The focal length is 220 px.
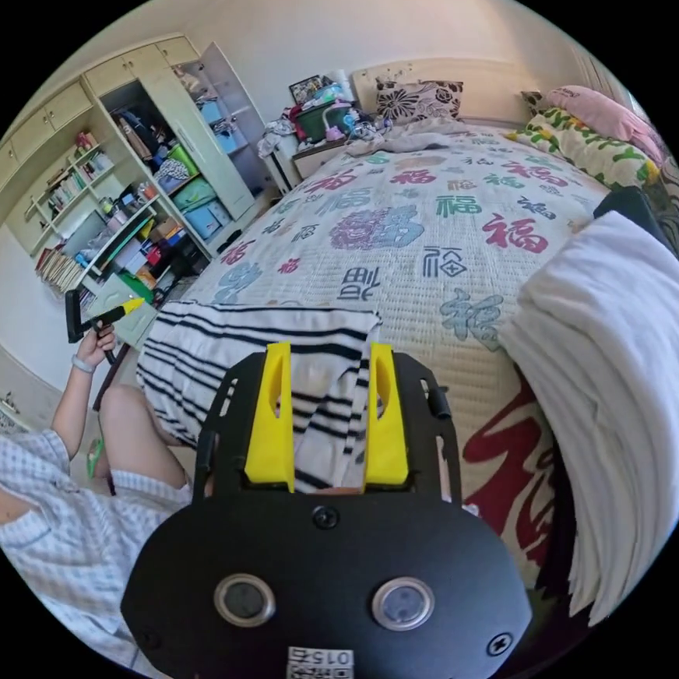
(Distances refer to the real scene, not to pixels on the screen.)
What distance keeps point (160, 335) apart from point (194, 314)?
0.383 ft

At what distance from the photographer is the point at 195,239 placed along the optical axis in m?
1.674

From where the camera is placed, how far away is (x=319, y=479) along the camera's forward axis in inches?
7.44

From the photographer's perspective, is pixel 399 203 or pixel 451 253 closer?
pixel 451 253

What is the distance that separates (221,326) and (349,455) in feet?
1.068

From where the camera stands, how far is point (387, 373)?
0.304 feet

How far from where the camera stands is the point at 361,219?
0.430 metres

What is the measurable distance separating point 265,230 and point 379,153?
643 millimetres

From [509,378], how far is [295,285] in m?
0.343

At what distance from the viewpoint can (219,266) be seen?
0.566 m

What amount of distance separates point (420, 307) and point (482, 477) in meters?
0.197

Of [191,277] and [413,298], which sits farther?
[191,277]

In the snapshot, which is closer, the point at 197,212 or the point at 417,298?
the point at 417,298

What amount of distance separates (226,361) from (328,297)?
0.622 ft

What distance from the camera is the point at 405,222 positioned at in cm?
37.1

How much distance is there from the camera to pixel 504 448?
0.147 meters

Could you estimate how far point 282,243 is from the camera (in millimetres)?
482

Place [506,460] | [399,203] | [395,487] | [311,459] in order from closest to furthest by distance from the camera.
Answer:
[395,487]
[506,460]
[311,459]
[399,203]

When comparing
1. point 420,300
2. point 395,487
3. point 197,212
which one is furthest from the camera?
point 197,212

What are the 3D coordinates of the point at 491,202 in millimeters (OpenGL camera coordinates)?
(313, 281, -332)

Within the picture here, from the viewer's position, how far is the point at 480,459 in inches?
5.92

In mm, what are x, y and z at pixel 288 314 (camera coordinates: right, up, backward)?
(-77, 38, -324)

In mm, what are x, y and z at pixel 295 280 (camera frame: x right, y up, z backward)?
(-79, 106, -379)
